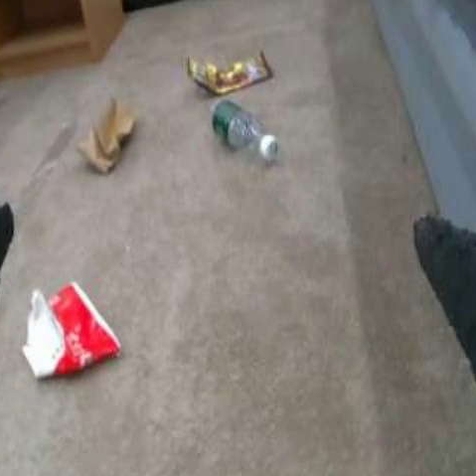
how long is the bottle
A rough figure will do. -> about 154mm
Report the depth value at the red-and-white packet. A rough figure will do. -> about 675mm
Which is closer: the bottle, the gold wrapper near x=247, y=72? -> the bottle
